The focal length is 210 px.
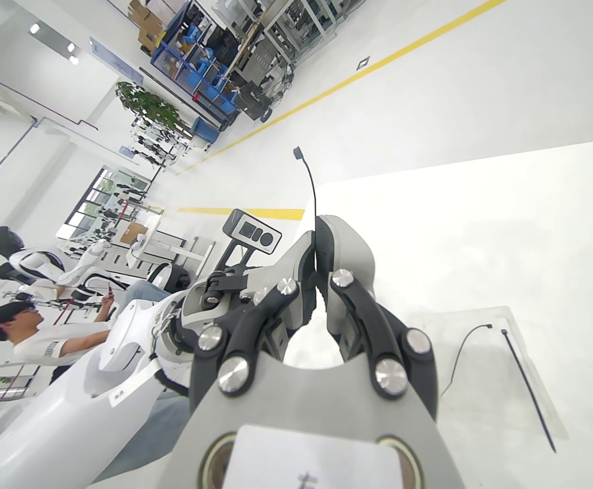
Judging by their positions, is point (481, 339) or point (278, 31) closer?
point (481, 339)

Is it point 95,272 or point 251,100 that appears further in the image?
point 251,100

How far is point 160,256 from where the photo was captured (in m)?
2.79

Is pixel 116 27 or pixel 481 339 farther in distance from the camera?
pixel 116 27

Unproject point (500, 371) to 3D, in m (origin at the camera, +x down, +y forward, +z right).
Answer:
(0.145, 0.209, 0.188)

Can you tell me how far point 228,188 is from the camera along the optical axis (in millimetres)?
3057

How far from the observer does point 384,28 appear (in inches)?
81.59

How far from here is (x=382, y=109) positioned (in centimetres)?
158.8

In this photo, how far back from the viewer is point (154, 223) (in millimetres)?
2153

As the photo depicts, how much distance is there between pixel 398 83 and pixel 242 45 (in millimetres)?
2829

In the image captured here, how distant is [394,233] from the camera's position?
350mm

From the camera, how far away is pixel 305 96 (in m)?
2.67

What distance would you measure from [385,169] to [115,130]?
6711 millimetres

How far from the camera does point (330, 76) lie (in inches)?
95.24

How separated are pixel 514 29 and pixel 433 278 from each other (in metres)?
1.78

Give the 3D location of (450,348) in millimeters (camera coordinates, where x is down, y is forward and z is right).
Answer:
(140, 240, 158)

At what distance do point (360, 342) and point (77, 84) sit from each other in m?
7.33
